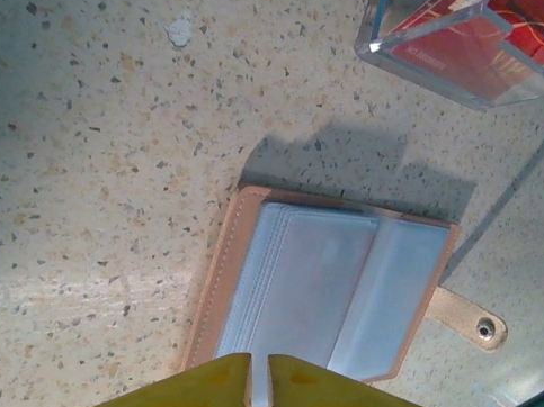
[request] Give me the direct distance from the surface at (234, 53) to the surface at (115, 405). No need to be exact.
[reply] About 11 cm.
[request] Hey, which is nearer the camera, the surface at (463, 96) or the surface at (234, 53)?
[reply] The surface at (234, 53).
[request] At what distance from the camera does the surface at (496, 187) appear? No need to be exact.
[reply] About 29 cm.
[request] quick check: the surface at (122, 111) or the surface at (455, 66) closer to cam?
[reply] The surface at (122, 111).
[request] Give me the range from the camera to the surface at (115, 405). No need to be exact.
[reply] About 7 cm.
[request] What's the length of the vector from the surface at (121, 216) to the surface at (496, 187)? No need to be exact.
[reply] About 24 cm.
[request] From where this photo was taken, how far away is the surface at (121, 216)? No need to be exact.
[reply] About 14 cm.
